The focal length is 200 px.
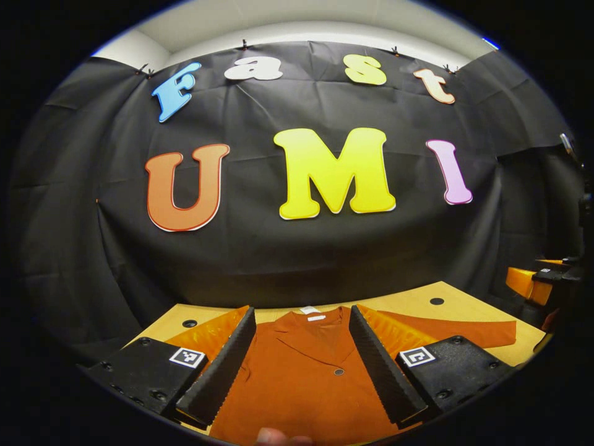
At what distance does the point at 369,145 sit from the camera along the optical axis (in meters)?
0.562

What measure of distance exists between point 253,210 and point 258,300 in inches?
13.74

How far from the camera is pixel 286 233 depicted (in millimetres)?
565

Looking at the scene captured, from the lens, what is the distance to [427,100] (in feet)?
1.852

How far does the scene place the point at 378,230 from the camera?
1.867ft

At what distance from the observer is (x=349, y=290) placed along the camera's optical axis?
0.626 meters

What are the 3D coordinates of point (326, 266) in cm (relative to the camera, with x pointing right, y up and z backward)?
(9.0, -14.9, -58.8)

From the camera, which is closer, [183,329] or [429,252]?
[183,329]

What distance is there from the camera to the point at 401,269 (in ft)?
1.988

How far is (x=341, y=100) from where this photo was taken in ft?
1.863

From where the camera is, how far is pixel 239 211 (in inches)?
21.99

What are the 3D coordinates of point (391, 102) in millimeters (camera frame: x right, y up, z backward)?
(359, 535, -567)

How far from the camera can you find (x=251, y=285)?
0.598m

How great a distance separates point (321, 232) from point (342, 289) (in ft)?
0.804

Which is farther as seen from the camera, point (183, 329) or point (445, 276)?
point (445, 276)

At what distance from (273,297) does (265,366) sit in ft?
0.990

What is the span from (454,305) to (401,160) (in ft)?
1.881

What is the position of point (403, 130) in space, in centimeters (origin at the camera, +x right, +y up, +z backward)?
(37.4, 38.1, -56.3)

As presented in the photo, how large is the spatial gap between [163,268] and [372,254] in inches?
28.69

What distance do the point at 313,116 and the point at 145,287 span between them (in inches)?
38.04
